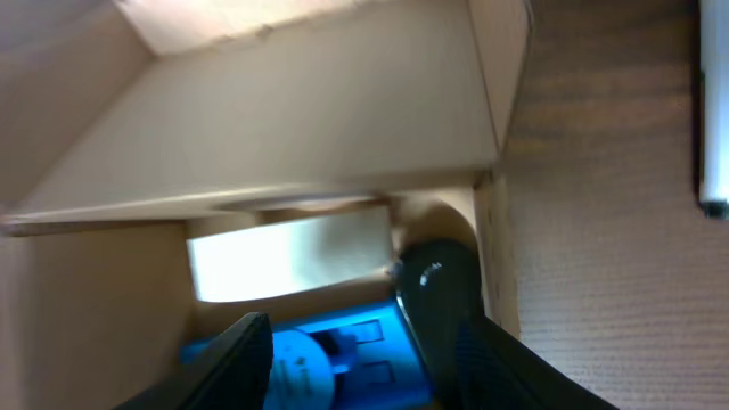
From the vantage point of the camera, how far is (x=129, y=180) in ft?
0.479

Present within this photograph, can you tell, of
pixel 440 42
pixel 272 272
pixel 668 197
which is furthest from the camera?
pixel 668 197

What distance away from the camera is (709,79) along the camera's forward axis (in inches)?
6.32

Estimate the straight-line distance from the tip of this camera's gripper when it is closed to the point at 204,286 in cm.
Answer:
6.7

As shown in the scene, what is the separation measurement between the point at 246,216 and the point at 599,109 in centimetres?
19.5

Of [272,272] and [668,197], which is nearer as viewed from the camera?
[272,272]

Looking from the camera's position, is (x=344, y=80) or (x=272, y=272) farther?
(x=344, y=80)

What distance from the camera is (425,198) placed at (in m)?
0.203

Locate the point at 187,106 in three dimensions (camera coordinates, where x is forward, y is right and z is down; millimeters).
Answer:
(175, -83, -46)

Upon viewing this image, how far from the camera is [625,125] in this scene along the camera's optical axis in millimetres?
178

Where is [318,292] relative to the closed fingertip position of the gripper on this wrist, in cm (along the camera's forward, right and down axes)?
(12.2, -2.5, 1.7)

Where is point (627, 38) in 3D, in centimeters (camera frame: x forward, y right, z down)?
(17.8, 12.9, -8.0)

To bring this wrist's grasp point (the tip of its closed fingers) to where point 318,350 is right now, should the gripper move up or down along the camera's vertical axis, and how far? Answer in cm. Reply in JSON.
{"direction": "down", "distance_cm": 4.1}

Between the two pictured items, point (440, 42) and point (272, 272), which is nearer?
point (272, 272)

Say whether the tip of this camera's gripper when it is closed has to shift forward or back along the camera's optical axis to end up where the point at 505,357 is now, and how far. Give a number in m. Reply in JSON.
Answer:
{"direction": "back", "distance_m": 0.025}

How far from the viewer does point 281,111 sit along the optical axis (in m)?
0.149

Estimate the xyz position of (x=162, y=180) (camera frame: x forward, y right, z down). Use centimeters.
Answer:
(14.0, -7.6, -0.9)

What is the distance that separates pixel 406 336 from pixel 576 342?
8.6 cm

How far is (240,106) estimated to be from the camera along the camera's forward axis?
0.161 metres

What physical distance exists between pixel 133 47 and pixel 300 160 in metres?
0.165

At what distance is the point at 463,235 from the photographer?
7.76 inches

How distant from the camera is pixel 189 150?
0.487ft

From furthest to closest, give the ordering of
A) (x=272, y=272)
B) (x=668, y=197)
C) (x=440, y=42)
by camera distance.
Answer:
(x=668, y=197) → (x=440, y=42) → (x=272, y=272)

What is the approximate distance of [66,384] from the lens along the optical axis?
160 millimetres

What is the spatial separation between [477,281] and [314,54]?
133 mm

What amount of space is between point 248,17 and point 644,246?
9.47 inches

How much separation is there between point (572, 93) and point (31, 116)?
256 mm
